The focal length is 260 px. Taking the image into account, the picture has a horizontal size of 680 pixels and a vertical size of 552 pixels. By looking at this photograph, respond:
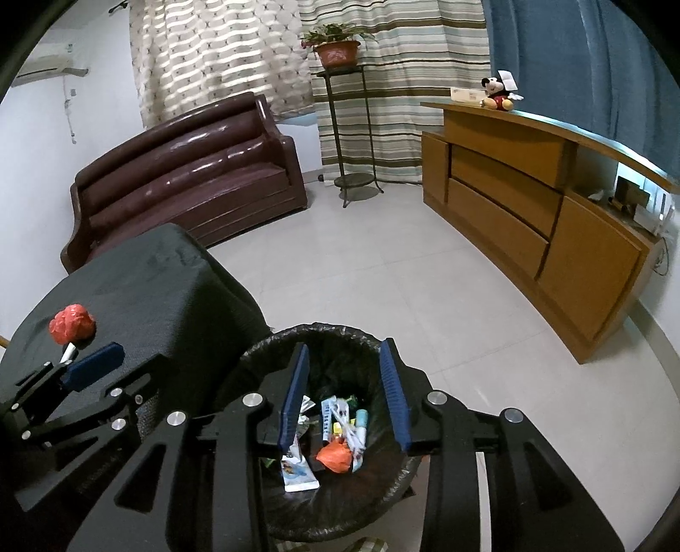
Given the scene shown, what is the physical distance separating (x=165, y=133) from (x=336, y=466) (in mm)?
2317

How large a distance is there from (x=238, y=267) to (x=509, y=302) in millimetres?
1337

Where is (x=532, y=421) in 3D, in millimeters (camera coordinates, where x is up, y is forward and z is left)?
(-388, 525, -539)

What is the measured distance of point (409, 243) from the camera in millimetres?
1280

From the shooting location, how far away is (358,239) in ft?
4.521

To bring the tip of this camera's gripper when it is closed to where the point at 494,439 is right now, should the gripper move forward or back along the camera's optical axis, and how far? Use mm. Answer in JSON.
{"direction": "back", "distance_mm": 71}

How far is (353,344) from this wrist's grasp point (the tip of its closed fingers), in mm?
159

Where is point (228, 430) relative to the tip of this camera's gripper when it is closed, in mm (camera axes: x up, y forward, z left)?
(-5, -68, 34)

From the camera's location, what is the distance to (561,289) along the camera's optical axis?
2.150 feet

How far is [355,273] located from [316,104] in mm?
1531

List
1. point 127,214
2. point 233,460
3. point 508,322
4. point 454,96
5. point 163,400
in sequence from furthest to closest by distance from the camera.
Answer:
1. point 127,214
2. point 454,96
3. point 508,322
4. point 163,400
5. point 233,460

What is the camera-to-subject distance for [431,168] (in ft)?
4.299

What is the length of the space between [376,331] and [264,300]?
20.70 inches

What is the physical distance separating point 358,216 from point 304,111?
1.120 m

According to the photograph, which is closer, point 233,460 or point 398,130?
point 233,460

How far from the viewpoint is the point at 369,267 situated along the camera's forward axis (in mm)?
1191

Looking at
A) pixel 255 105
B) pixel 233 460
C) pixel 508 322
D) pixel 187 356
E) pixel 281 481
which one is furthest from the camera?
pixel 255 105

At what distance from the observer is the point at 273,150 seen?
1.624 metres

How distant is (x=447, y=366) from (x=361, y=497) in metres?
0.651

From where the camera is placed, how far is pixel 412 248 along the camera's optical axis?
4.097ft

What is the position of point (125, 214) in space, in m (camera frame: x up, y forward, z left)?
(0.554, 1.447, 1.700)

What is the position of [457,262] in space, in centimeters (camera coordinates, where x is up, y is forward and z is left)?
(10.6, 111.4, -51.9)

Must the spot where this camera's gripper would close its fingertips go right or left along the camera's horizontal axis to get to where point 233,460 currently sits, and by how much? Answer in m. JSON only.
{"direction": "left", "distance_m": 0.029}

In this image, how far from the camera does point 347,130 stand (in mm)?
1717

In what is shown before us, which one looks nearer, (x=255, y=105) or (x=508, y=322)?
(x=508, y=322)

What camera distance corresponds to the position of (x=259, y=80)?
1.570m

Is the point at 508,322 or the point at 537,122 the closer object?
the point at 537,122
